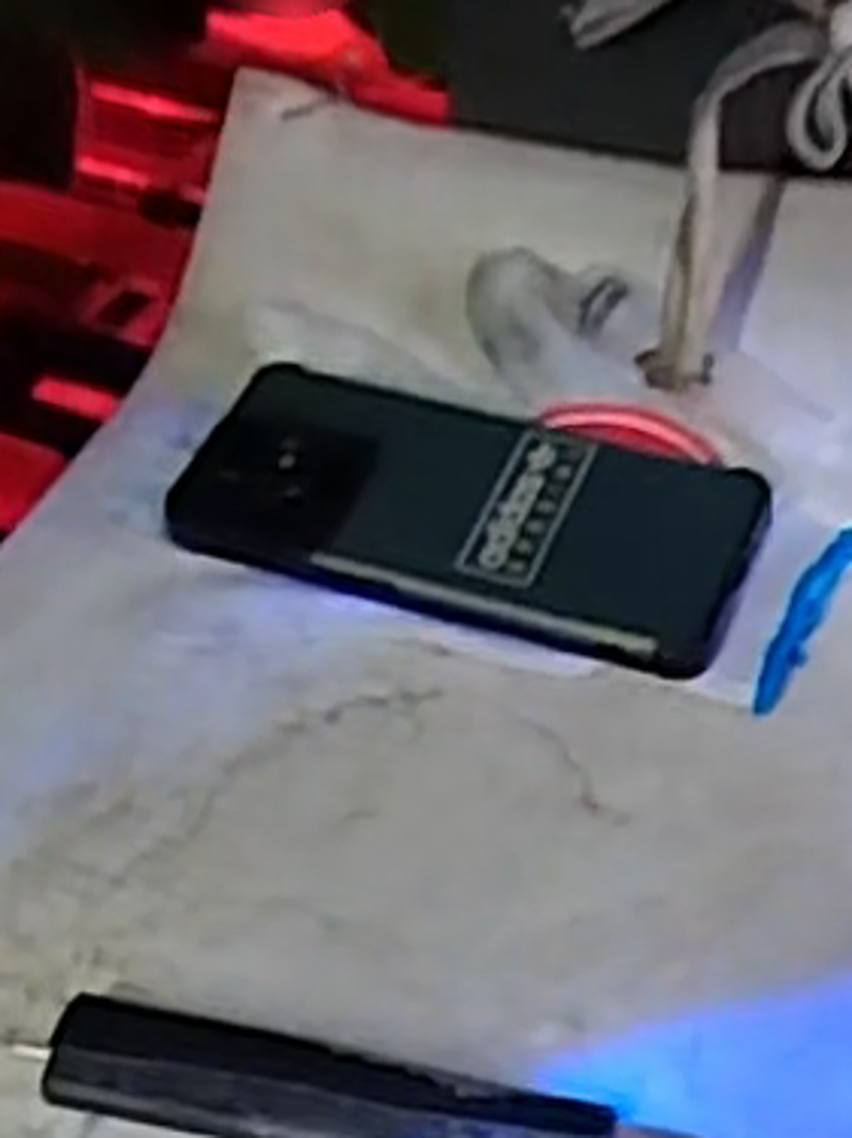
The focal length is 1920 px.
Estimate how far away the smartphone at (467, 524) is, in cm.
55.9
